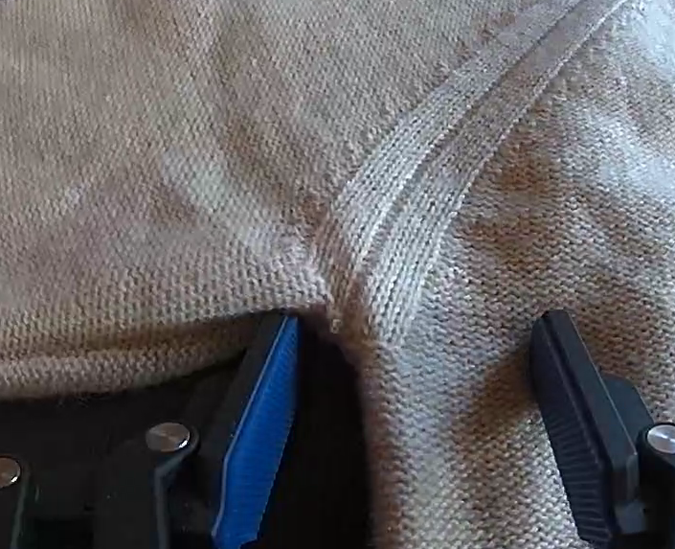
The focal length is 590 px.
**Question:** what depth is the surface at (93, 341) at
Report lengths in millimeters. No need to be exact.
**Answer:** The depth of the surface at (93, 341) is 118 millimetres.

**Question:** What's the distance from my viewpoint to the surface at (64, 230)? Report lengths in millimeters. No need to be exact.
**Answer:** The camera sees the surface at (64, 230) at a depth of 129 millimetres.

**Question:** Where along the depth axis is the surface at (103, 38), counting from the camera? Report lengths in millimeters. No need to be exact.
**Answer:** The range from the camera to the surface at (103, 38) is 162 millimetres.

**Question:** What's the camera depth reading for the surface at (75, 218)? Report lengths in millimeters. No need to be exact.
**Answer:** Relative to the camera, the surface at (75, 218) sits at a depth of 131 millimetres.

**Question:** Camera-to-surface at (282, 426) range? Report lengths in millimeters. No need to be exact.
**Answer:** As far as I can tell, the surface at (282, 426) is 103 millimetres from the camera.

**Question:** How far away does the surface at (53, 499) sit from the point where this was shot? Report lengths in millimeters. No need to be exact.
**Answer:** The estimated depth of the surface at (53, 499) from the camera is 74 millimetres.

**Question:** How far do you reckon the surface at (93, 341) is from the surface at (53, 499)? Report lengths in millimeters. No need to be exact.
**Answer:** The direct distance between the surface at (93, 341) and the surface at (53, 499) works out to 49 millimetres.

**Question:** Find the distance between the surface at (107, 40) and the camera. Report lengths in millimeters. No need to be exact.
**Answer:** Measured from the camera, the surface at (107, 40) is 161 millimetres away.

